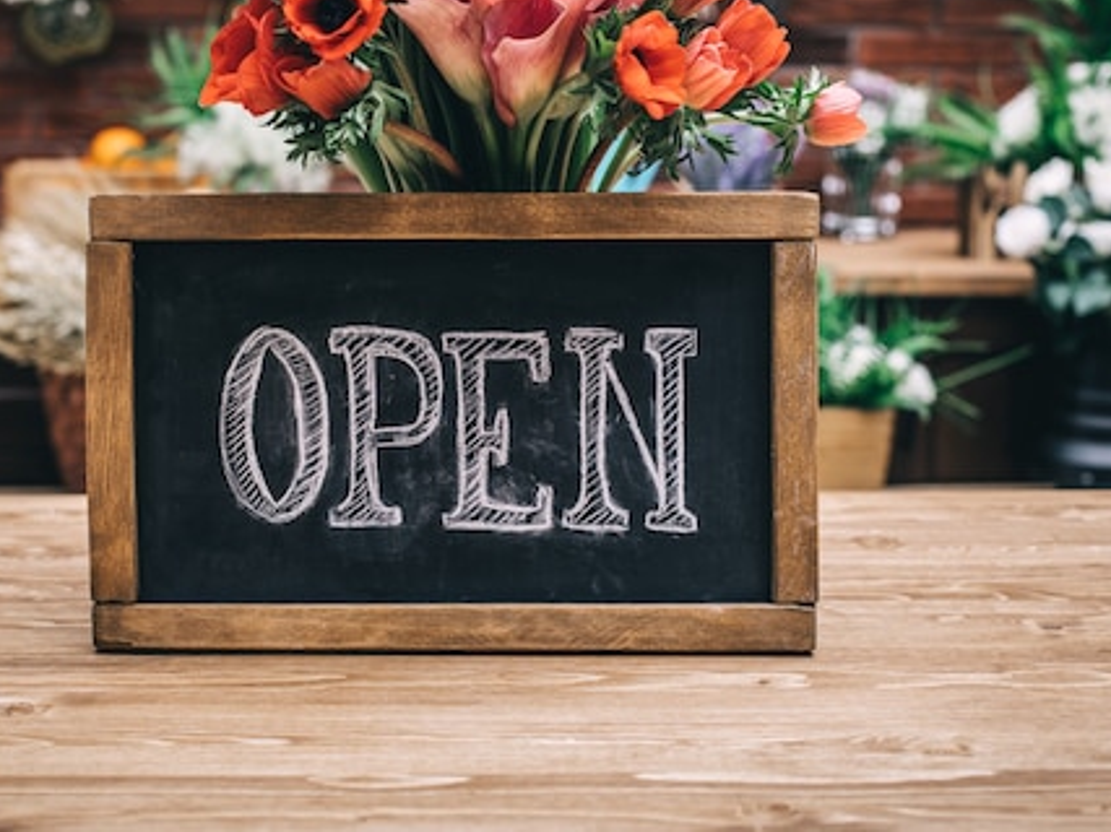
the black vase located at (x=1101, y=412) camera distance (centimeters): 318.9
